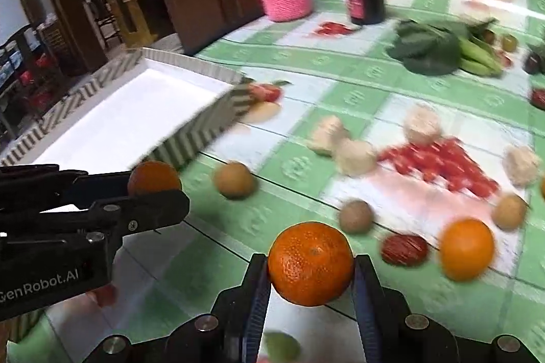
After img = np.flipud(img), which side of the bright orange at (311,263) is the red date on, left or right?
Right.

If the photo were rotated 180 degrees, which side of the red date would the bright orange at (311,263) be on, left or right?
Right.

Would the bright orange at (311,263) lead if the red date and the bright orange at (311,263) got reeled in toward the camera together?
Yes.

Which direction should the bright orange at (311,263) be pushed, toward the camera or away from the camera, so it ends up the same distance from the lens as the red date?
Away from the camera.

